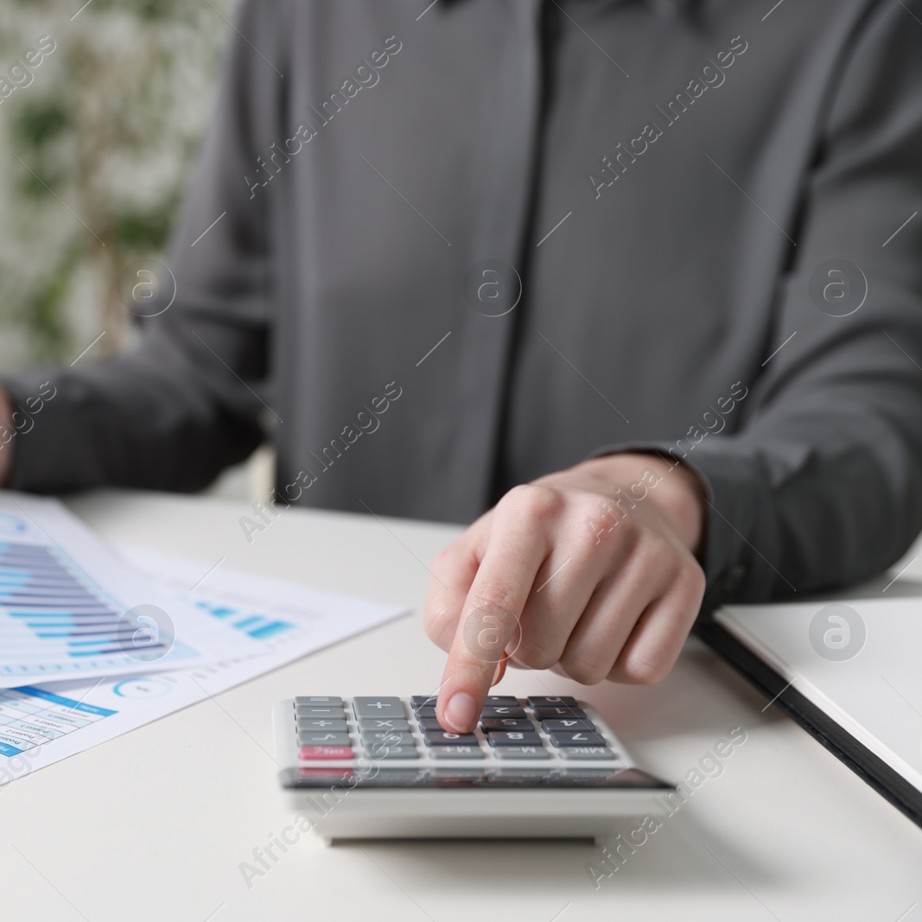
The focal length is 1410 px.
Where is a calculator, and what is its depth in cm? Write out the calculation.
Position in the image: (455, 770)
Edge pixels: (278, 759), (671, 787)
Span in pixels = sqrt((671 - 278)^2 + (787 - 759)^2) = 394 px
Physical span ≈ 10.7 cm
Depth = focal length * physical span / span in pixels = 1410 * 10.7 / 394 = 38.3 cm
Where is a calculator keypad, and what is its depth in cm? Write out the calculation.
Position in the image: (441, 746)
Edge pixels: (294, 728), (607, 740)
Span in pixels = sqrt((607 - 294)^2 + (740 - 728)^2) = 313 px
Physical span ≈ 9.0 cm
Depth = focal length * physical span / span in pixels = 1410 * 9.0 / 313 = 40.5 cm
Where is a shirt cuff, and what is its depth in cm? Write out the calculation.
Position in the image: (727, 521)
Edge pixels: (674, 442), (768, 599)
Span in pixels = sqrt((768 - 674)^2 + (599 - 442)^2) = 183 px
Physical span ≈ 7.1 cm
Depth = focal length * physical span / span in pixels = 1410 * 7.1 / 183 = 54.7 cm
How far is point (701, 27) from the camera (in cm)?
75.7
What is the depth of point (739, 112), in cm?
74.9
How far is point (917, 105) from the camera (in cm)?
72.7
